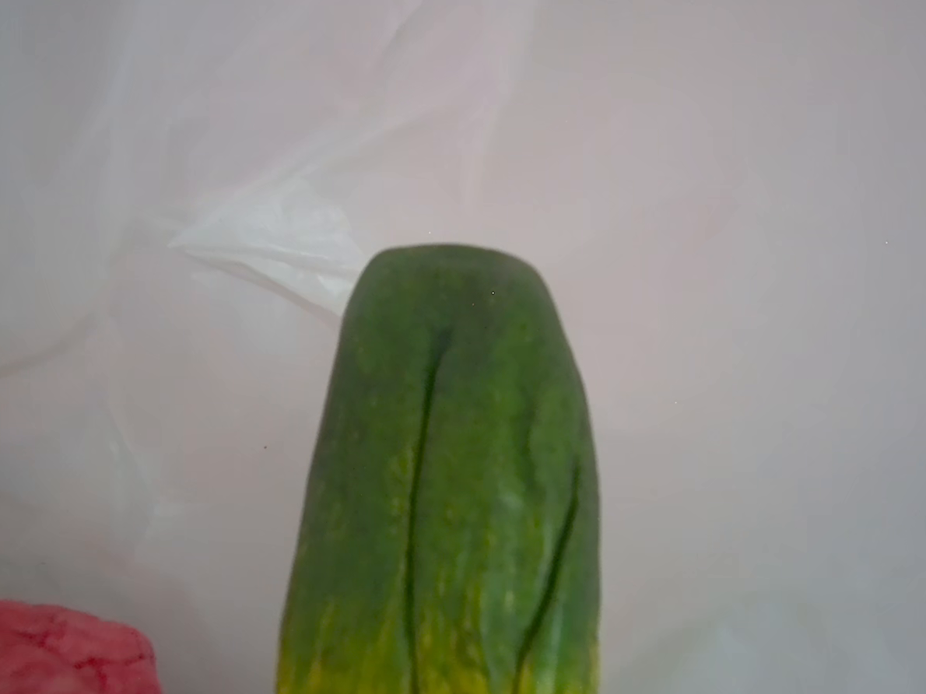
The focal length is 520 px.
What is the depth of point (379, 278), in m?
0.081
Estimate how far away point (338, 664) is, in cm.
6.0
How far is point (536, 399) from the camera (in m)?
0.071
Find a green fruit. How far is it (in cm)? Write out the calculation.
Pixel: (441, 615)
Edges: (294, 566), (598, 571)
Span in the image = √((598 − 294)² + (571 − 566)²) = 304 px
Real span ≈ 3.9 cm
Distance = focal length × real span ÷ span in the image = 520 × 3.9 ÷ 304 = 6.7 cm
